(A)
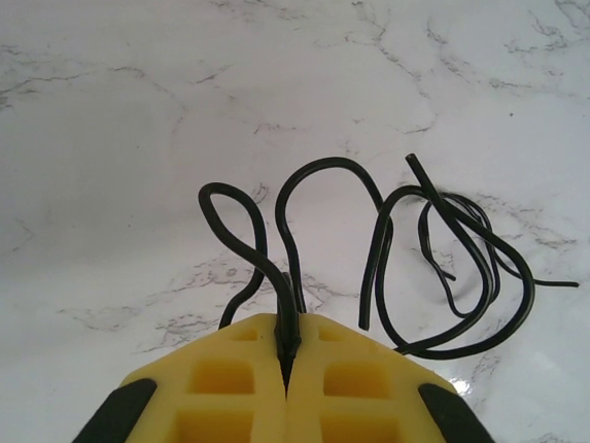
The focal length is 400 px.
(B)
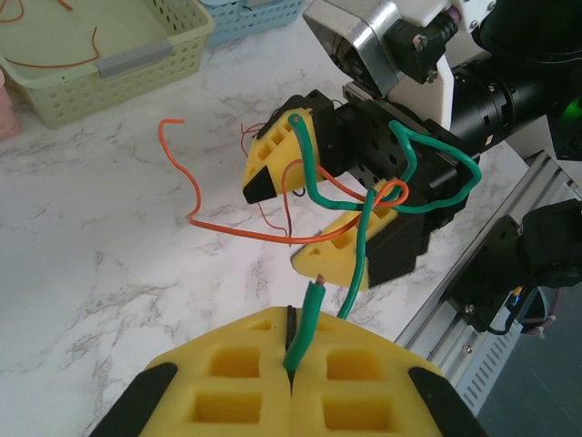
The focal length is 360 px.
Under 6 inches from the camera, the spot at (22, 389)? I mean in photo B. no
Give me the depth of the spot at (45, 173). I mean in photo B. 14.0 inches
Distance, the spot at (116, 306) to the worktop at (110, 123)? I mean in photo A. 3.7 inches
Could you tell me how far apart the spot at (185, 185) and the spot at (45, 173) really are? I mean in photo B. 5.4 inches
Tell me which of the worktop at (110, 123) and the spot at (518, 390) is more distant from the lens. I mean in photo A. the spot at (518, 390)
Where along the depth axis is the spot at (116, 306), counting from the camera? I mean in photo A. 7.9 inches
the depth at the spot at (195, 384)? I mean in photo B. 2.4 inches
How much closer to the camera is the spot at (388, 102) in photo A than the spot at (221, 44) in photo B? 10.0 inches
